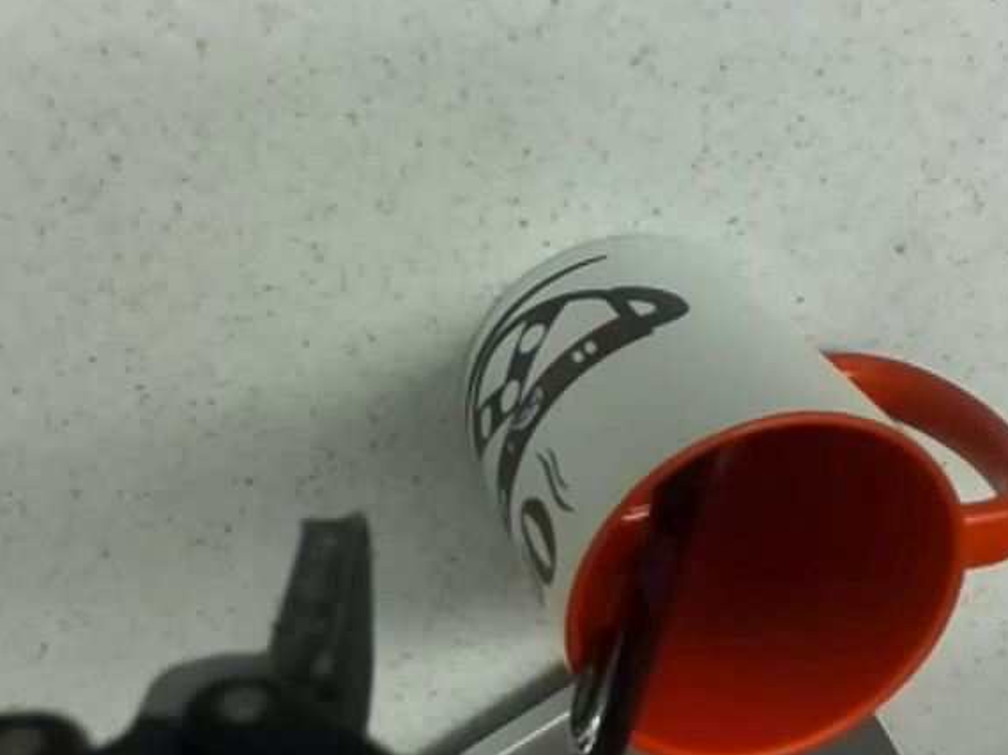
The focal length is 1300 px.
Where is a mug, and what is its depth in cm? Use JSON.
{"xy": [642, 375], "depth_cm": 25.9}
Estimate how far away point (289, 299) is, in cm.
30.8
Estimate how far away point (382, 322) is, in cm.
31.6
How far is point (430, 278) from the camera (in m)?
0.31
